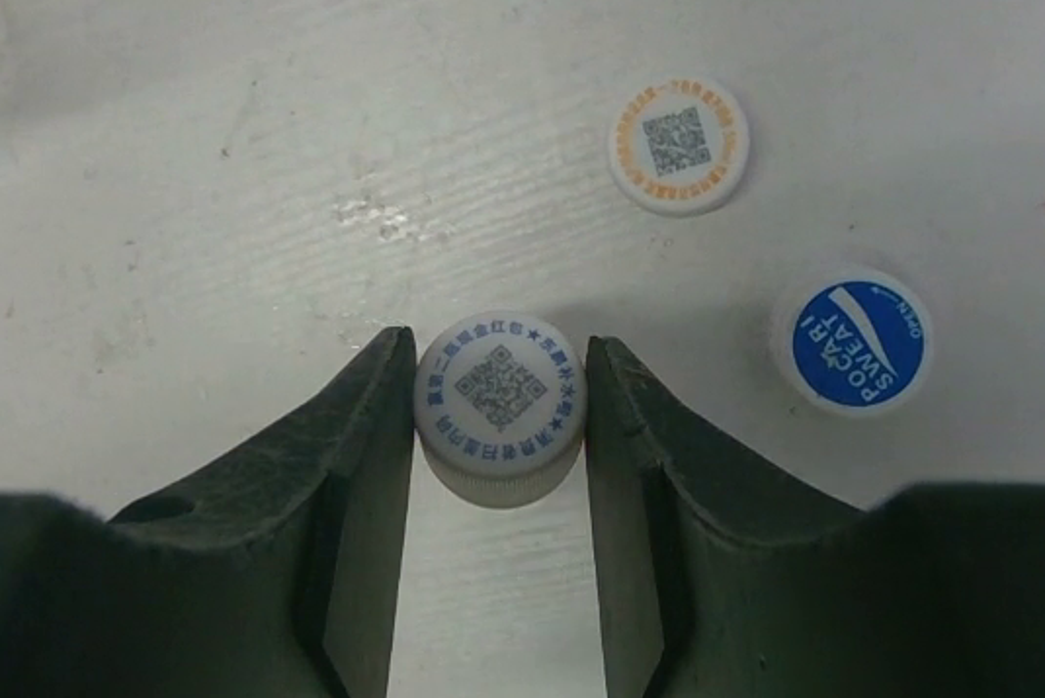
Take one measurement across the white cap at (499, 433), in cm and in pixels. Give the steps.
Actual size ≈ 3.2 cm
Endpoints: (499, 311), (499, 507)
Apparent size = 507 - 311 = 196 px
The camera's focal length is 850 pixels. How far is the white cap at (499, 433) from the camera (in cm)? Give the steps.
Depth = focal length × actual size / apparent size = 850 × 3.2 / 196 = 13.9 cm
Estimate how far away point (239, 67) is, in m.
0.200
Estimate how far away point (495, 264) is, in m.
0.190
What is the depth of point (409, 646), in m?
0.195
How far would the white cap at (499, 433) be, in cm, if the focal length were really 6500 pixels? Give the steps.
Depth = focal length × actual size / apparent size = 6500 × 3.2 / 196 = 106.1 cm
